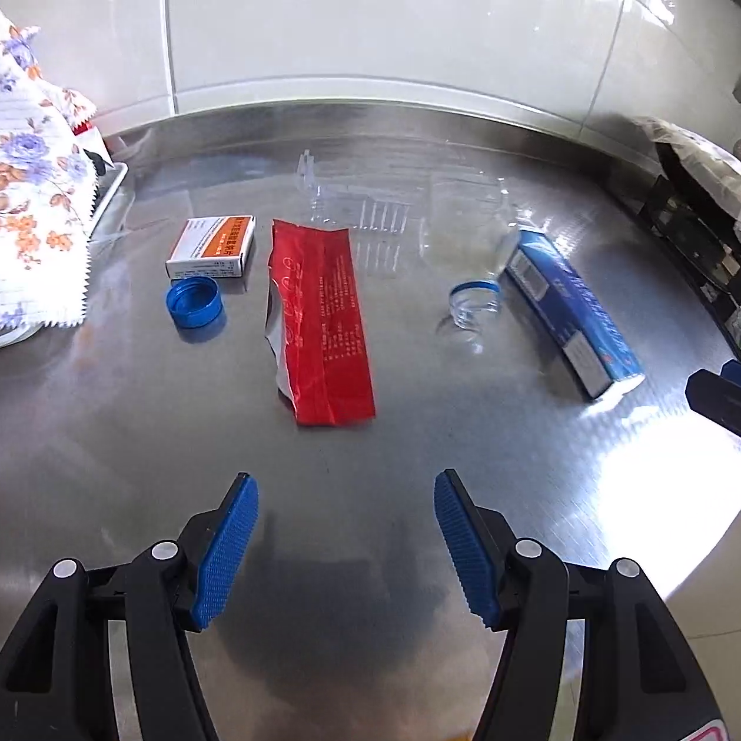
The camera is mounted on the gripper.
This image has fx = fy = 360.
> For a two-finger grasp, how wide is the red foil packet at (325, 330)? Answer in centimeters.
5.1 centimeters.
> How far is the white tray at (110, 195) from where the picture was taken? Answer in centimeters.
24.7 centimeters.
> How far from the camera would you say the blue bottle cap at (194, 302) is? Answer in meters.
0.194 meters.
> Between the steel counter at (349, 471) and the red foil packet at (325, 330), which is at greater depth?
The red foil packet.
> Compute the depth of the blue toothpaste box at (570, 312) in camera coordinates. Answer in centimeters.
18.6 centimeters.
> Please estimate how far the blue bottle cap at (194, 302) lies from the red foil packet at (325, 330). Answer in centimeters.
8.2 centimeters.
